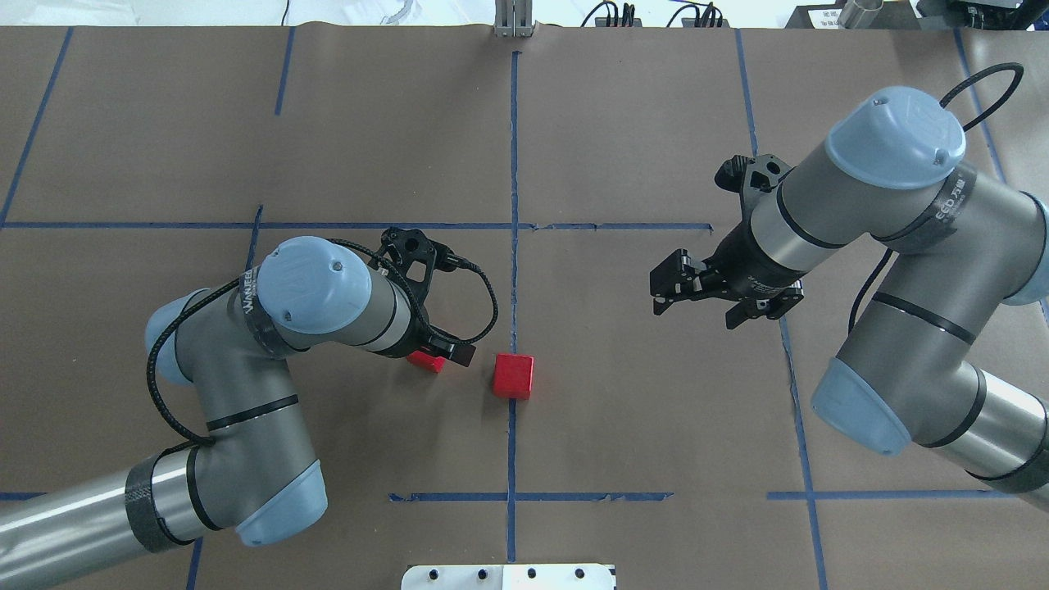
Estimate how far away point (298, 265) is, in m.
0.446
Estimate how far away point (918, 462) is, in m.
0.778
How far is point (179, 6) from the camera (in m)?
1.198
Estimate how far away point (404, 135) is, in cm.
95.7
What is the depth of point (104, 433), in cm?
78.3
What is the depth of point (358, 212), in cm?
90.2
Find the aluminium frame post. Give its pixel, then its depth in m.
(511, 18), 0.993 m
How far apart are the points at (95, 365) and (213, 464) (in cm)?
50.1
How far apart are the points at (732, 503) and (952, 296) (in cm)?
44.0
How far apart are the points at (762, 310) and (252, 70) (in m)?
0.918
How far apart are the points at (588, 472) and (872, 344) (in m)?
0.425
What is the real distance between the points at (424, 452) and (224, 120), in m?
0.660
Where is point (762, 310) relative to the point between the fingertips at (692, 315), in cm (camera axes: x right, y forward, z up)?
6.6, -3.8, 0.7
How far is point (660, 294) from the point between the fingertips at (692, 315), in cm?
8.4
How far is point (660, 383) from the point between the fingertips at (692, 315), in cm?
17.8
